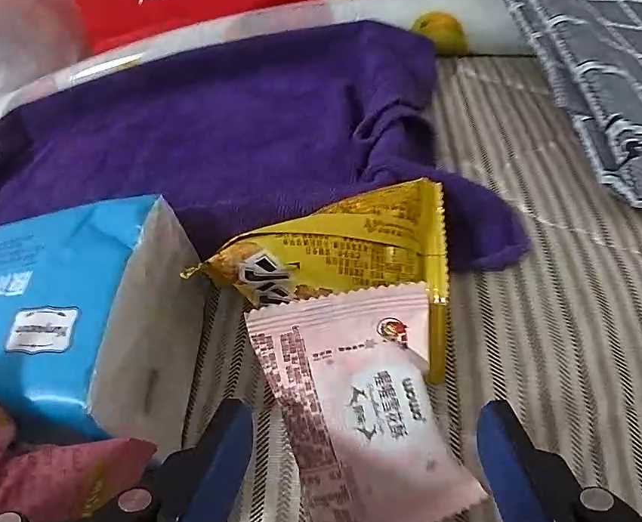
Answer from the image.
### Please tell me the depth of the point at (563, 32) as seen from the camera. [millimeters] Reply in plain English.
The z-distance from the camera to the point at (563, 32) is 215 millimeters.

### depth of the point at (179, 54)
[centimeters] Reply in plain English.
The z-distance from the camera to the point at (179, 54) is 32.9 centimeters.

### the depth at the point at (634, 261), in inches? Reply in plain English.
The point at (634, 261) sits 6.6 inches from the camera.

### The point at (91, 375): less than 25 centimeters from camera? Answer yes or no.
yes

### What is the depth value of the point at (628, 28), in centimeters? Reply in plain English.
The depth of the point at (628, 28) is 25.3 centimeters.

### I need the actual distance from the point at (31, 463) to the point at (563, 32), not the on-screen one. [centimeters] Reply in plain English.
The estimated distance from the point at (563, 32) to the point at (31, 463) is 30.3 centimeters.

